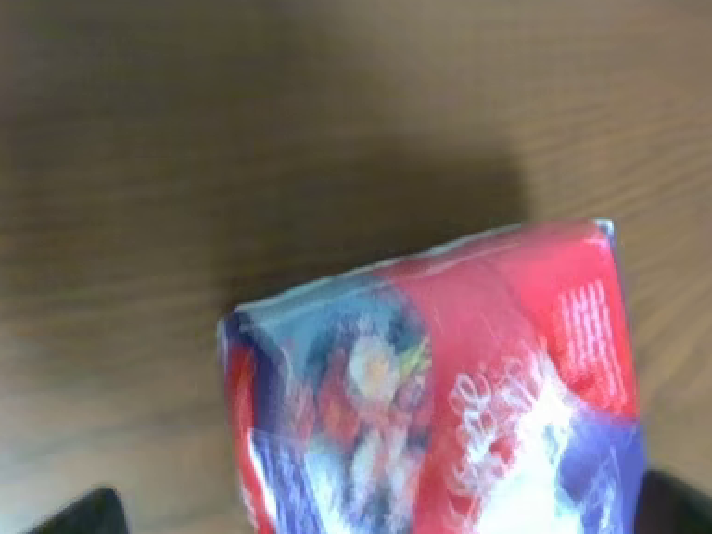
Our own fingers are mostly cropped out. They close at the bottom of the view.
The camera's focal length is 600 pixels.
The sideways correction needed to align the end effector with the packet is 16 mm to the right.
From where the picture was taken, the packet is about 156 mm away.
